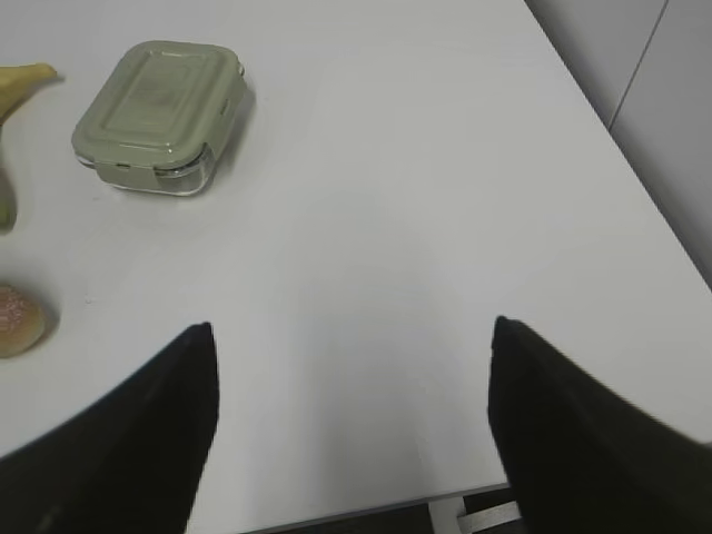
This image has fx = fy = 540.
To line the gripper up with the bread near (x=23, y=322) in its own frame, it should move 0.200 meters to the left and 0.109 meters down.
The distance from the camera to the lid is 0.406 meters.
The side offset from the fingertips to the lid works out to 0.143 meters to the left.
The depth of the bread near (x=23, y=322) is 0.340 meters.
